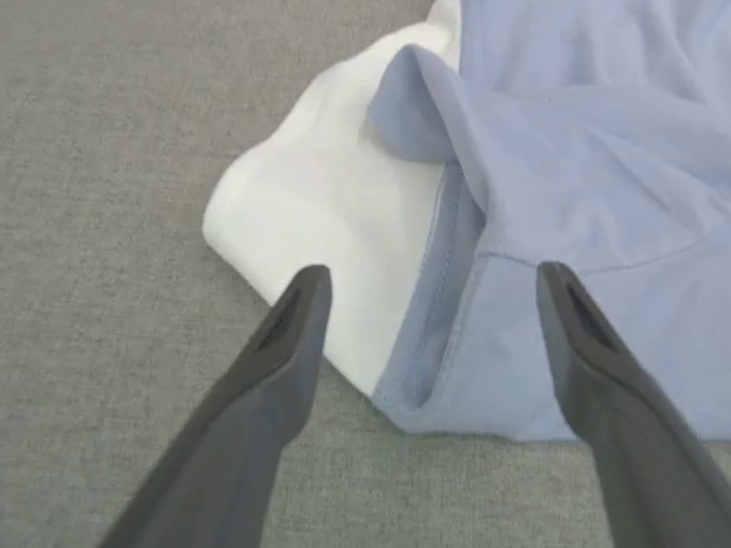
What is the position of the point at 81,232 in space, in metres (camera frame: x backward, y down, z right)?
(-0.182, -0.014, -0.094)

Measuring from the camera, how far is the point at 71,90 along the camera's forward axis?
211 mm

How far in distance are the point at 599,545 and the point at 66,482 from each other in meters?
0.15

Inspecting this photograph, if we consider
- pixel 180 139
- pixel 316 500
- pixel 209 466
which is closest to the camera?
pixel 209 466

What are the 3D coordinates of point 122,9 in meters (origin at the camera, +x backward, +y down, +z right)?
(-0.235, -0.118, -0.108)

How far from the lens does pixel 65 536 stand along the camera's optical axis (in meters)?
0.14

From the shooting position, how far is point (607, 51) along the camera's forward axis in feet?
0.73

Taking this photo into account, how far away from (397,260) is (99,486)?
0.10 meters

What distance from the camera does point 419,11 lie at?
9.66 inches

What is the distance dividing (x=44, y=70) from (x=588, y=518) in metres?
0.26

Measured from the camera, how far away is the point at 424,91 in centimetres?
18.0

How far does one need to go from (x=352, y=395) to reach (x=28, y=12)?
0.724 feet

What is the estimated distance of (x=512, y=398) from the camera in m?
0.15

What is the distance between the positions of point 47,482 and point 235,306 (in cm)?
6.8

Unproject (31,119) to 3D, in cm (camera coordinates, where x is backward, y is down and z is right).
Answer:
(-20.4, -5.8, -12.5)

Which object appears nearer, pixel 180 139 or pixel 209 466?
pixel 209 466

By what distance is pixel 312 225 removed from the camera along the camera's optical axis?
0.578 feet

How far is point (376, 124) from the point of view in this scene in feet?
0.62

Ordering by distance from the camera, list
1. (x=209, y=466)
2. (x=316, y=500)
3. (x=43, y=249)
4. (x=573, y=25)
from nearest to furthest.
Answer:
(x=209, y=466), (x=316, y=500), (x=43, y=249), (x=573, y=25)

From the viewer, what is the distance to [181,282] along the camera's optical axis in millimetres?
176

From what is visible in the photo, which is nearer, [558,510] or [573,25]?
[558,510]

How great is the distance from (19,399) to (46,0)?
0.599 ft

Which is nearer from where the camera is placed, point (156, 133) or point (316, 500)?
point (316, 500)
